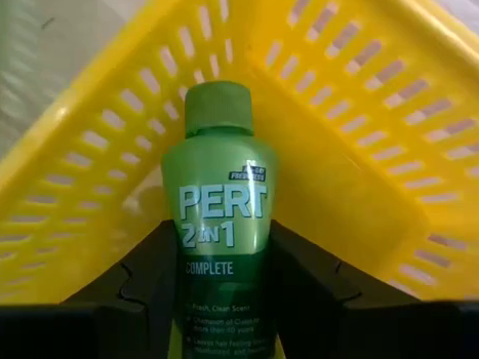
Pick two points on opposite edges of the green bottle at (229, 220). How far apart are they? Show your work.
Actual size: about 2.5 cm
Edges: (174, 220), (270, 220)
Apparent size = 270 - 174 = 96 px
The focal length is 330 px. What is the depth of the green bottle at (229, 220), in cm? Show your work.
Depth = focal length * actual size / apparent size = 330 * 2.5 / 96 = 8.6 cm
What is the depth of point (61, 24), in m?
0.135
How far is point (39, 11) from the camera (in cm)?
13.5
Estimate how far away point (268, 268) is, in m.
0.090
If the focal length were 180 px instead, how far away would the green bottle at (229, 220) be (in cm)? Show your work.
Depth = focal length * actual size / apparent size = 180 * 2.5 / 96 = 4.7 cm
